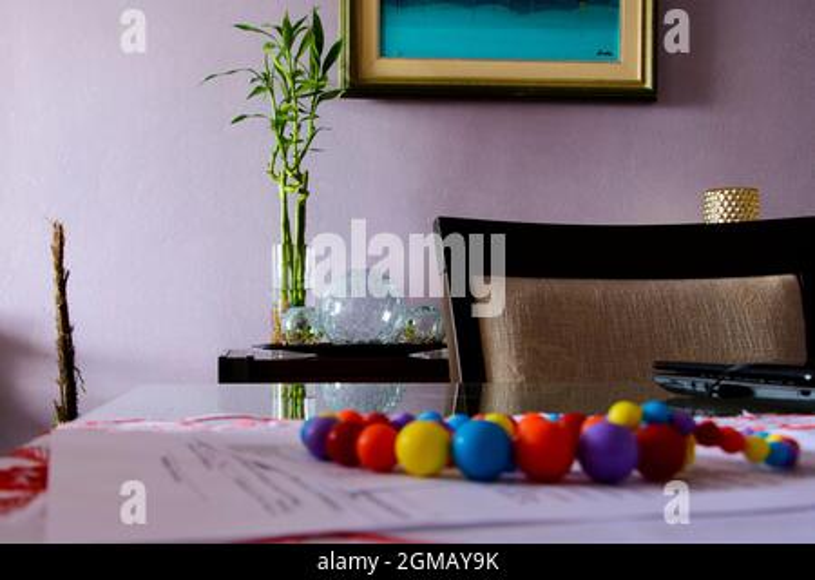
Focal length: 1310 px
Comparing how far the purple ball at (607, 452) and the lucky bamboo plant at (292, 125) are from the camera, the farther is the lucky bamboo plant.
Comparing how far the blue ball at (482, 450) and the surface at (210, 212) are from the camera, the farther is the surface at (210, 212).
Comparing how far the red ball at (544, 450) and the gold vase at (732, 205) are from the camera, the farther is the gold vase.
Comparing how far the surface at (64, 113) and the yellow ball at (422, 448) are from the camera, the farther is the surface at (64, 113).
